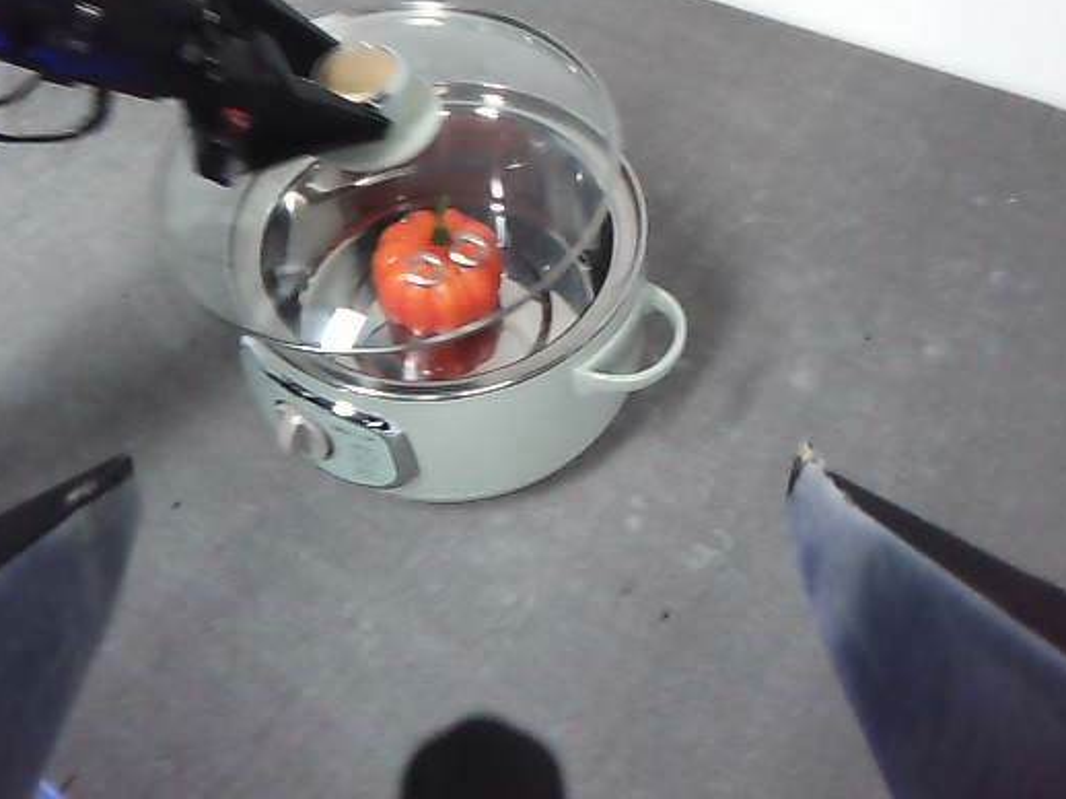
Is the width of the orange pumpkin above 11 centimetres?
No.
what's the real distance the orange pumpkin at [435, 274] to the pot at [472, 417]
10.2 centimetres.
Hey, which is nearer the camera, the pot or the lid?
The pot.
